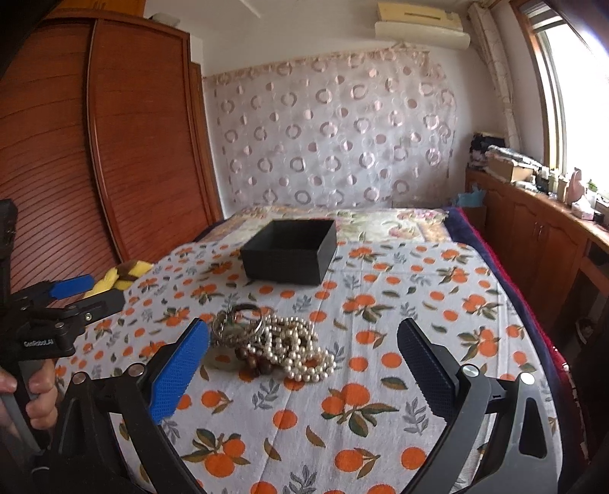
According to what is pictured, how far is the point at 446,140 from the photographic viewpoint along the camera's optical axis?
1.609m

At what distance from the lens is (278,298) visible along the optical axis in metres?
0.327

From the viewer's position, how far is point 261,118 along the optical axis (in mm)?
1909

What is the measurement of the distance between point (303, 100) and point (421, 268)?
2.012 metres

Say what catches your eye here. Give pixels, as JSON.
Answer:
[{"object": "pearl necklace", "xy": [301, 350]}, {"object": "bangles", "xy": [238, 323]}]

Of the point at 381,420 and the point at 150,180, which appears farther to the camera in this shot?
the point at 150,180

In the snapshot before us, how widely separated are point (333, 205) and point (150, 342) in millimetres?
2086

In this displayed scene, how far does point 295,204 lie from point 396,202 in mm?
974

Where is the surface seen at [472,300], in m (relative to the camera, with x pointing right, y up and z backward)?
(0.233, -0.060, -0.257)

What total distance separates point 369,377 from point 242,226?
1.231 meters

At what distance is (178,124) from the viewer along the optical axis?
1036 millimetres

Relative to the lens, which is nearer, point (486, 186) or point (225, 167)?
point (486, 186)

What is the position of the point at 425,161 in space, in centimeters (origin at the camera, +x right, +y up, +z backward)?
(108.8, 84.5, -176.1)

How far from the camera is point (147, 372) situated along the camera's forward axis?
63 mm

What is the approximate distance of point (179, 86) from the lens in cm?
95.7

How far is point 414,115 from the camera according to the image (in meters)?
1.593

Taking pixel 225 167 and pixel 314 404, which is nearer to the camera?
pixel 314 404

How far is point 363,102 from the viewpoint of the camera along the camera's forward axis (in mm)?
1663
